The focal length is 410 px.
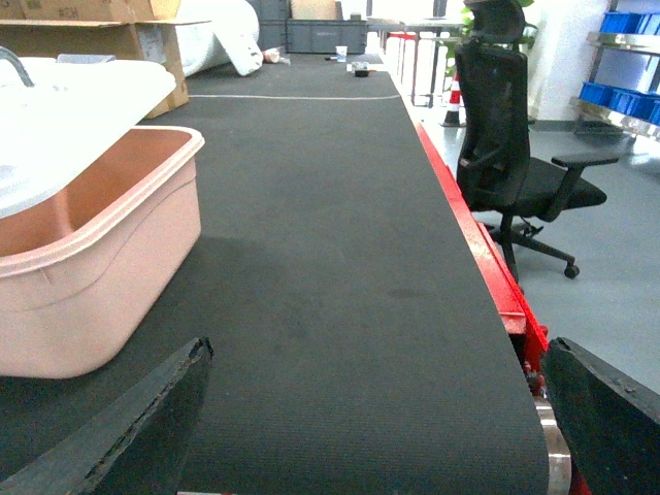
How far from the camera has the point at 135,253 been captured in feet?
1.266

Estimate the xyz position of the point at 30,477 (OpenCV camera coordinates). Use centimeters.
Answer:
(-4.6, 3.4, 6.2)

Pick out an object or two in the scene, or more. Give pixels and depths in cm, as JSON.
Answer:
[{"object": "dark table", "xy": [340, 259], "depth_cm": 54.5}]

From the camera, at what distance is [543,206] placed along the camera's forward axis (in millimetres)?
1706

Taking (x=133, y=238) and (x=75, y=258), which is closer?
(x=75, y=258)

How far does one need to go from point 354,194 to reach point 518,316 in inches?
14.69

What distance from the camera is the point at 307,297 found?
18.65 inches

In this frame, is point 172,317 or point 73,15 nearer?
point 172,317

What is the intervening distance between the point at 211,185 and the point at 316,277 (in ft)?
1.225

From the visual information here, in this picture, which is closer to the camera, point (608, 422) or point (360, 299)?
point (608, 422)

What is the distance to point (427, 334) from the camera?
1.385 ft

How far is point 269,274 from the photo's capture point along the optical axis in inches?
20.12

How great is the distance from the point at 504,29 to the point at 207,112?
40.02 inches

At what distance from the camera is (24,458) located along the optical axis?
0.310 meters

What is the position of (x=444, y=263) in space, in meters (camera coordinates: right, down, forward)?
(0.142, 0.009, 0.540)

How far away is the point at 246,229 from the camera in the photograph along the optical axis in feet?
2.026

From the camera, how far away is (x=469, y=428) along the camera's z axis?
336 mm

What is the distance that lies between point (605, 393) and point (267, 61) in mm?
2577
